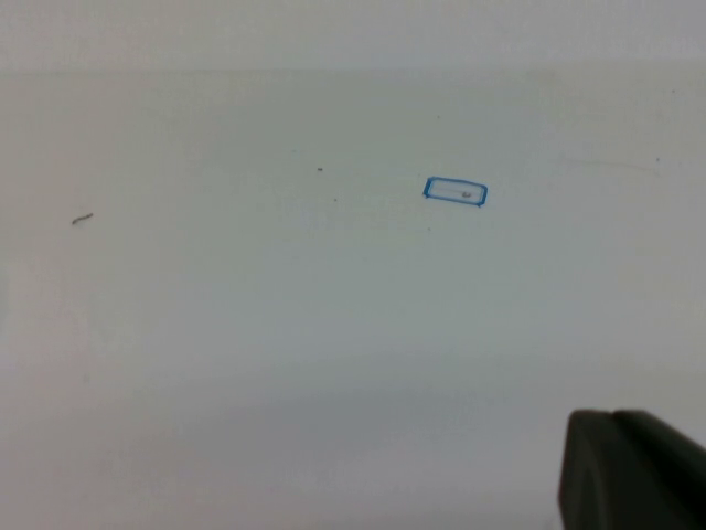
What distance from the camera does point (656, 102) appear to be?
510 millimetres

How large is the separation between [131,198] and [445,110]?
234mm

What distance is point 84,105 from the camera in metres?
0.479

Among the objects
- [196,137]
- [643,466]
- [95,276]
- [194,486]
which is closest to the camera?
[643,466]

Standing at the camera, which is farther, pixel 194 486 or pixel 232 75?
pixel 232 75

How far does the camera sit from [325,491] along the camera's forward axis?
271 millimetres

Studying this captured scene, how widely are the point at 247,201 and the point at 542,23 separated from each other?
0.285 metres

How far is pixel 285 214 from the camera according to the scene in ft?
1.304

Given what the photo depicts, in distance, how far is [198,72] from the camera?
0.517m

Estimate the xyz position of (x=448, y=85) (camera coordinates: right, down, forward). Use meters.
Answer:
(0.081, -0.145, 0.519)

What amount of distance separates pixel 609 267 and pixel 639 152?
12.7 centimetres

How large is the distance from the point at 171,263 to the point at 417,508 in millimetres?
185

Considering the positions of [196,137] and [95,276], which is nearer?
[95,276]

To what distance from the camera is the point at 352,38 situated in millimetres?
511

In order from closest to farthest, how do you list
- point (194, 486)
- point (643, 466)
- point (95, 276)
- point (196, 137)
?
1. point (643, 466)
2. point (194, 486)
3. point (95, 276)
4. point (196, 137)

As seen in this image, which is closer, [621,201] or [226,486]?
[226,486]

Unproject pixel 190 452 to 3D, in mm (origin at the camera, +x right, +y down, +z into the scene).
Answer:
(-65, 76, 282)

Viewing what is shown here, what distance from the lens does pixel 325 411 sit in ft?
0.980

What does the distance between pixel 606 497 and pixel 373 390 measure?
0.222 meters

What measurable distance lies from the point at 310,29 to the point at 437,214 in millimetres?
196

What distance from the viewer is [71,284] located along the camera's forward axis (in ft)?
1.139

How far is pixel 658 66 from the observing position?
0.549 metres

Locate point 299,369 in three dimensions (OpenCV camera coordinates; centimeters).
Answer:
(-2.1, 4.6, 31.5)
